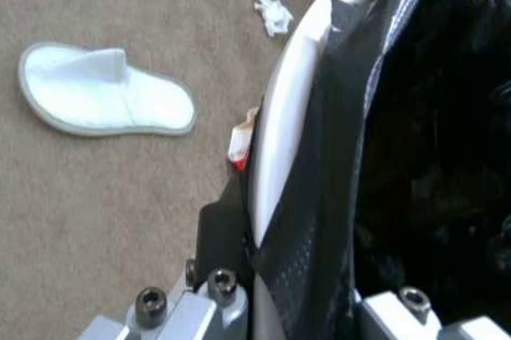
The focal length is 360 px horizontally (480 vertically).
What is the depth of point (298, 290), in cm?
9.7
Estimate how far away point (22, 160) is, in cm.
43.7
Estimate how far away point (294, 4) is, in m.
1.04
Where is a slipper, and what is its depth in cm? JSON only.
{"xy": [86, 93], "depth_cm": 49.7}
